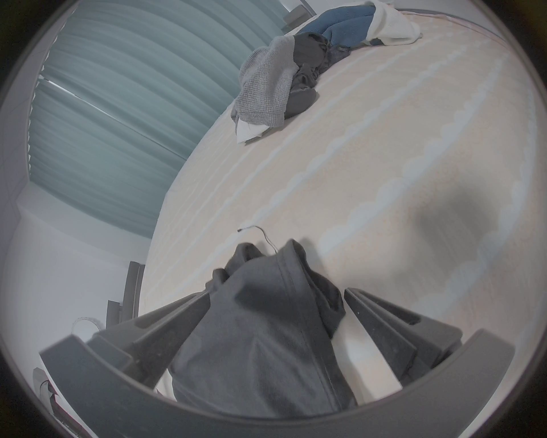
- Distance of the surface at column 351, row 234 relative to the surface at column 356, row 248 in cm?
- 1 cm
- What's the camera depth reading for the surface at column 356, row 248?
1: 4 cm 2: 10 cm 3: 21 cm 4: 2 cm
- 2
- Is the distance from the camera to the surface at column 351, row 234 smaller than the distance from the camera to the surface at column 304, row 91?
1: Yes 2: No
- 1
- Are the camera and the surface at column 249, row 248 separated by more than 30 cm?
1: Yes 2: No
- 2
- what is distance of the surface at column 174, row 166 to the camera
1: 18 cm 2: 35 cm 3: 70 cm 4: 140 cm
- 4
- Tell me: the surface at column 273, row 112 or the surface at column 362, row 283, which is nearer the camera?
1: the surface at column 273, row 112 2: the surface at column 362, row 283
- 2
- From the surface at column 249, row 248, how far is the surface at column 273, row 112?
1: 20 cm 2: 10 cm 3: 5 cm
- 1
